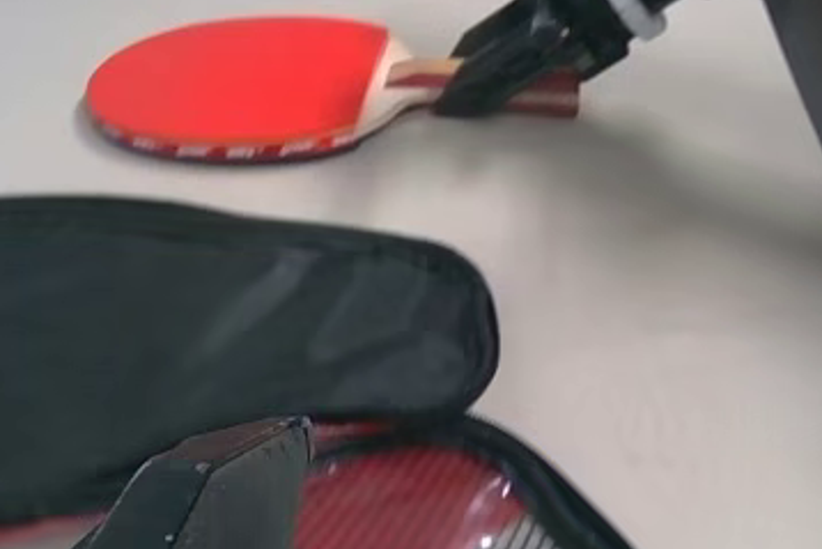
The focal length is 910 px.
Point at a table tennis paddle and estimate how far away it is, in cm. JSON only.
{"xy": [278, 86], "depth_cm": 46.0}
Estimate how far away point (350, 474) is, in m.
0.273
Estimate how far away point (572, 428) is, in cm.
30.1
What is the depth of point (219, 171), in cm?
41.8
